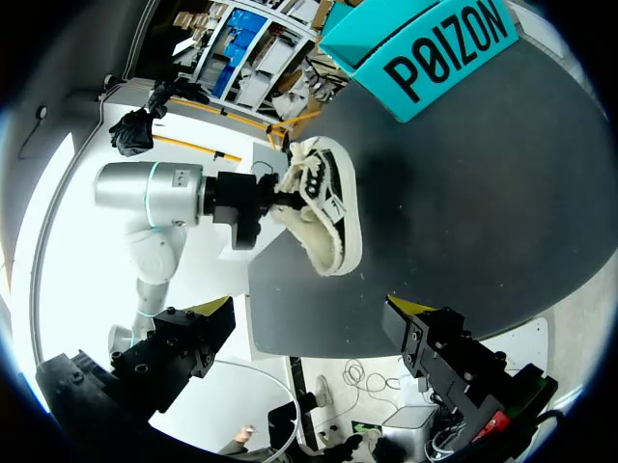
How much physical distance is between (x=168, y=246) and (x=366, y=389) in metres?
1.420

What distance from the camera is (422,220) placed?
0.287m

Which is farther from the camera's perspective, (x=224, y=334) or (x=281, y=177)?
(x=281, y=177)

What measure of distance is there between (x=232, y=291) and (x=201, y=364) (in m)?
1.675

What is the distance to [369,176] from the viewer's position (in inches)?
15.46

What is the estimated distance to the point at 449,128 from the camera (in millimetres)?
253

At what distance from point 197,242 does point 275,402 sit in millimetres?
1620

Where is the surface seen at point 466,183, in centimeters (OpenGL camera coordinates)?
(23.0, 6.7, -22.9)

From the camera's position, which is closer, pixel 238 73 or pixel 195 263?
pixel 195 263

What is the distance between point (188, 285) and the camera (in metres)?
1.355

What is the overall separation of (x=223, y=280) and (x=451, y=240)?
1.655 m

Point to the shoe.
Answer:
[326, 217]

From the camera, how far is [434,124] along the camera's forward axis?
278 millimetres

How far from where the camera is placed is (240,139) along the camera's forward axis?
6.746ft

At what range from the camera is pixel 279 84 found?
2.061 m

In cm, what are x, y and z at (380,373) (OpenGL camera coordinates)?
(44.0, -90.1, -97.7)

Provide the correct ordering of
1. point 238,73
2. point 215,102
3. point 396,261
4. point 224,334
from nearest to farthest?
point 224,334 < point 396,261 < point 238,73 < point 215,102

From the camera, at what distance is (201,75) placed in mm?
1776
